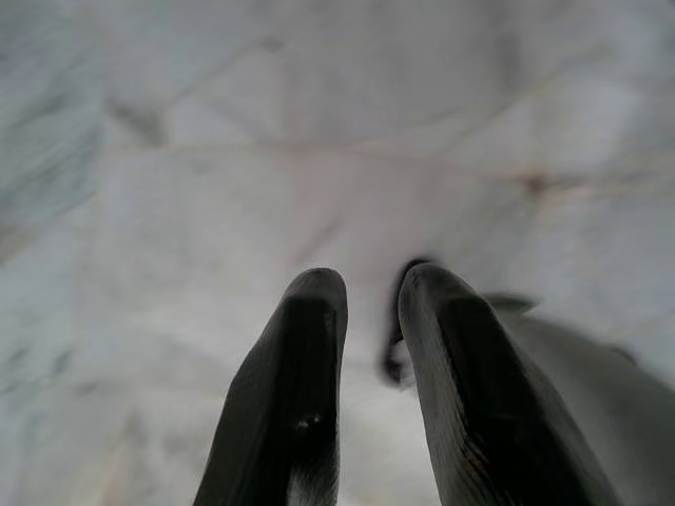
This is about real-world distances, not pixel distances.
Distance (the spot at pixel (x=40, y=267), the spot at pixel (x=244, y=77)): 487 millimetres
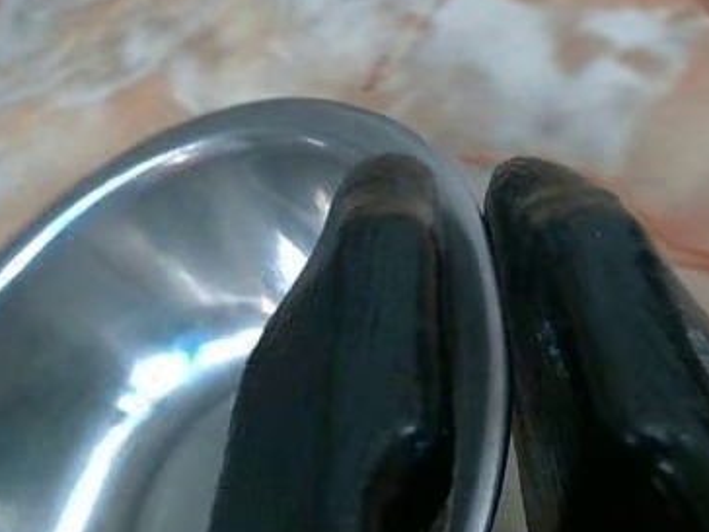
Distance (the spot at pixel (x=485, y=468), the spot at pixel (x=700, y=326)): 24 millimetres
